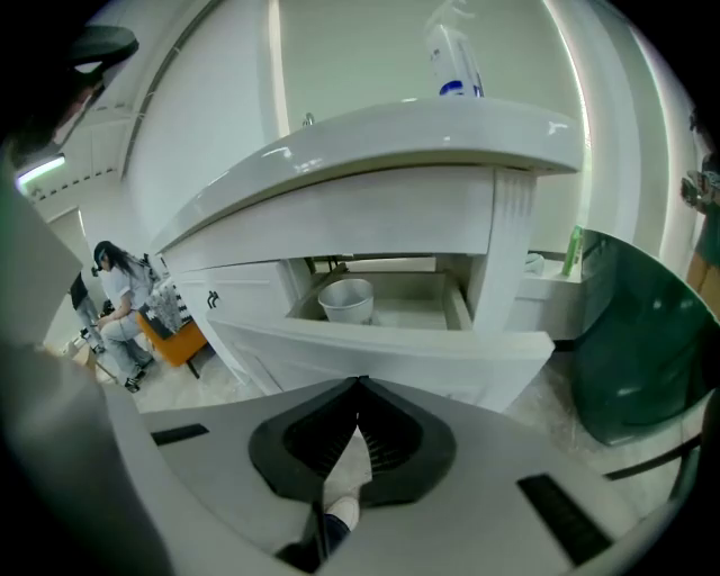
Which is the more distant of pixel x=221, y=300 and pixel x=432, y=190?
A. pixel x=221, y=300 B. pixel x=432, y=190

A. pixel x=221, y=300

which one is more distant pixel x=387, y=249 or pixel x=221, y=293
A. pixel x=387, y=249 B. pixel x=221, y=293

B. pixel x=221, y=293

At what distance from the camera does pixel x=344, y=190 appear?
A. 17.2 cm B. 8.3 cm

A. 17.2 cm

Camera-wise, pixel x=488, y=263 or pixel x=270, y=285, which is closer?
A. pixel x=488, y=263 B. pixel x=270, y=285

A. pixel x=488, y=263

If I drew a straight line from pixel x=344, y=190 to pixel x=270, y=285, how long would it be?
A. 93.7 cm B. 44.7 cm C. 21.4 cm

C. 21.4 cm

